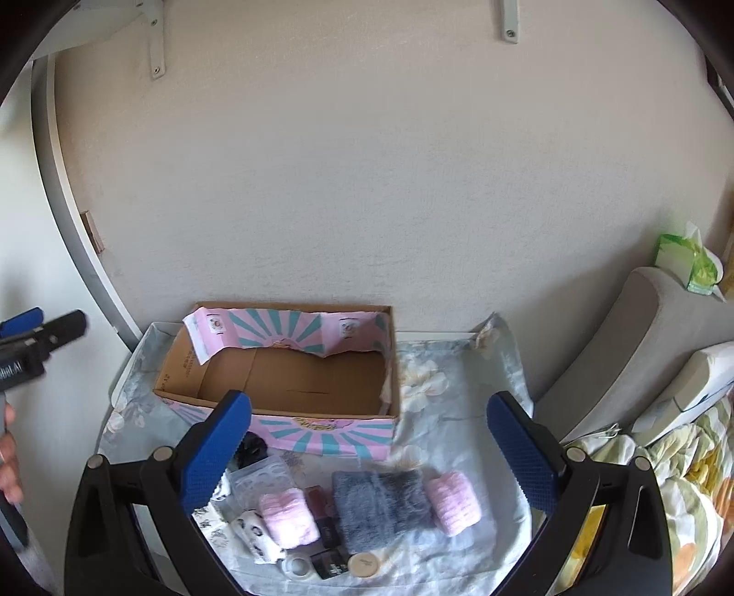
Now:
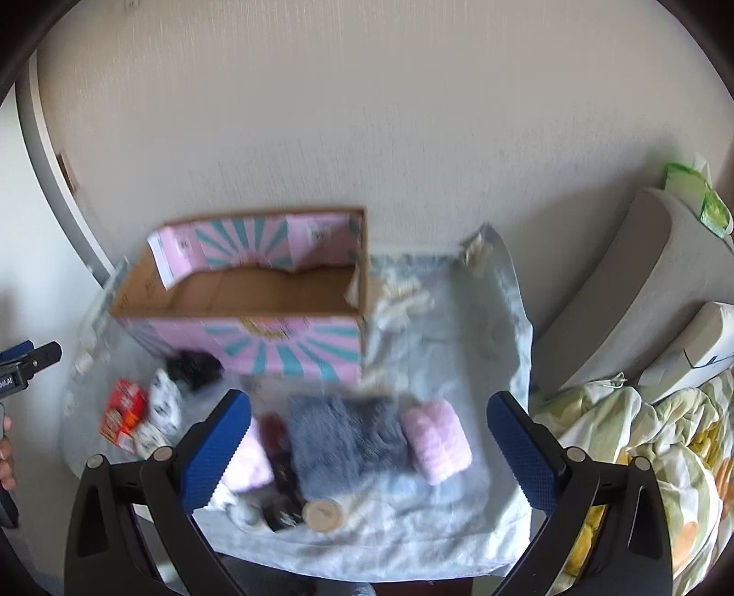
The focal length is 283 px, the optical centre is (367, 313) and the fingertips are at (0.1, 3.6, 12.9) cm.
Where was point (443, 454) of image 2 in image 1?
[459, 514]
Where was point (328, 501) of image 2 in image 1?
[368, 554]
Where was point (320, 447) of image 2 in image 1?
[364, 514]
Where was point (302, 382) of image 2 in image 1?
[339, 459]
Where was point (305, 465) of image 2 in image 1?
[350, 528]
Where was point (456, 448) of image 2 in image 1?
[469, 508]
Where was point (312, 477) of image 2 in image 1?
[357, 537]
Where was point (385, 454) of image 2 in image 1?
[414, 516]
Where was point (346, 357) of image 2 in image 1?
[379, 441]
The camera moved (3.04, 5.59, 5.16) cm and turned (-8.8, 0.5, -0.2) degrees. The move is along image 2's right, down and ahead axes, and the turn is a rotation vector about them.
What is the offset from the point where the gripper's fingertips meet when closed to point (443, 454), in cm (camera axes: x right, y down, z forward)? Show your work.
Match in image 1: (459, 514)
Lens distortion: too large to triangulate
Depth by eye ≈ 21.2 cm
Right of the camera ≈ 6.5 cm
Down from the camera ≈ 12.0 cm
Offset = (right, down, depth) - fingertips = (6.5, 12.0, 21.2) - (0.1, 3.6, 12.9) = (6.4, 8.4, 8.3) cm
Between the fingers? no
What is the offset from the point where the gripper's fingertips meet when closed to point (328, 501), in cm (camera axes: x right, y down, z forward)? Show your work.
Match in image 1: (368, 554)
Lens distortion: too large to triangulate
Depth by eye ≈ 19.5 cm
Right of the camera ≈ -3.2 cm
Down from the camera ≈ 15.6 cm
Offset = (right, down, depth) - fingertips = (-3.2, 15.6, 19.5) - (0.1, 3.6, 12.9) = (-3.3, 12.0, 6.6) cm
Between the fingers? no
